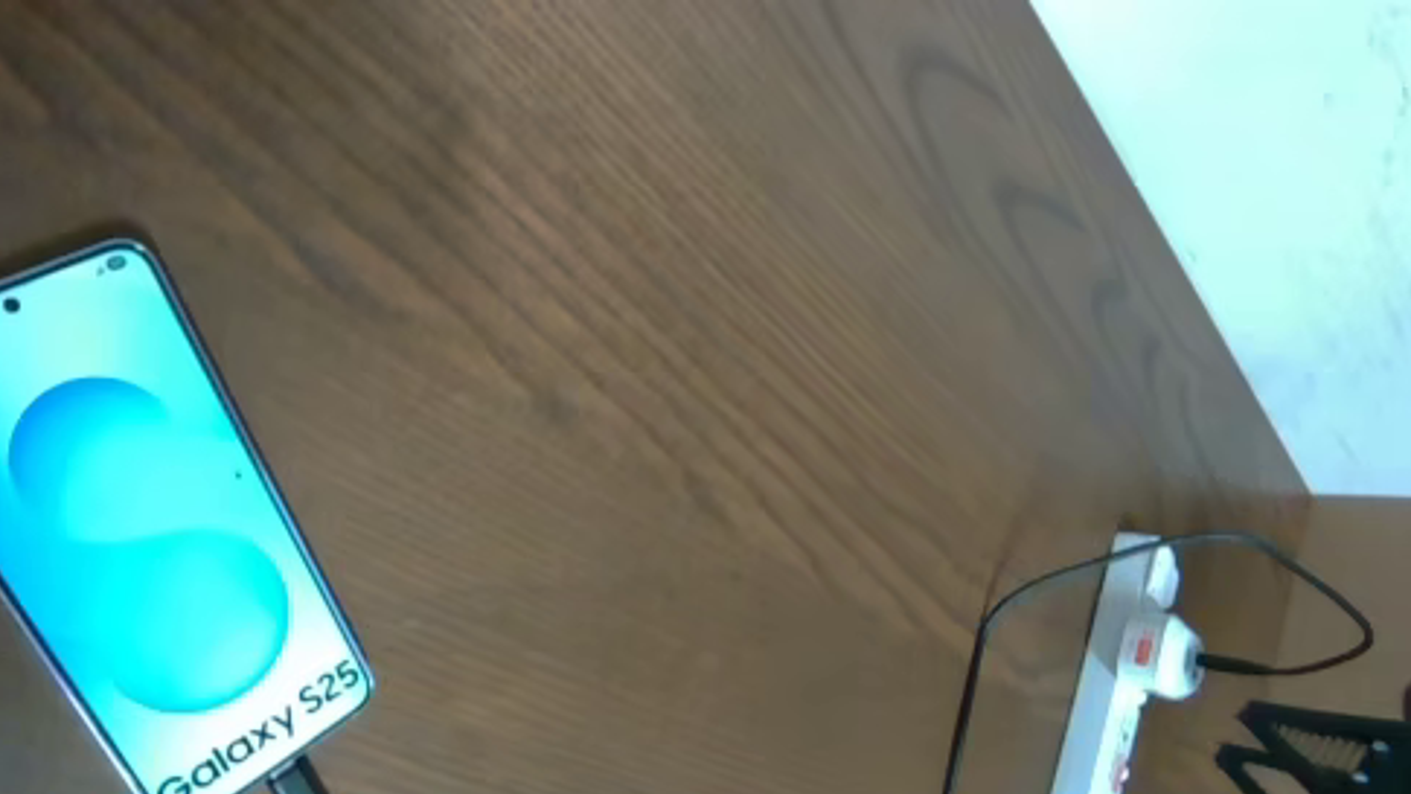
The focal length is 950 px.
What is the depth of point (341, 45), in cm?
27.3
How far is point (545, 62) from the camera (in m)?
0.318
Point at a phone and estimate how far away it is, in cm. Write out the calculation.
Pixel: (45, 391)
Edge pixels: (6, 594), (246, 435)
Apparent size = √((246 - 6)² + (594 - 435)²) = 288 px
Physical size ≈ 6.9 cm
Distance from the camera = focal length · physical size / apparent size = 950 · 6.9 / 288 = 22.8 cm
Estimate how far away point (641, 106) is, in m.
0.347
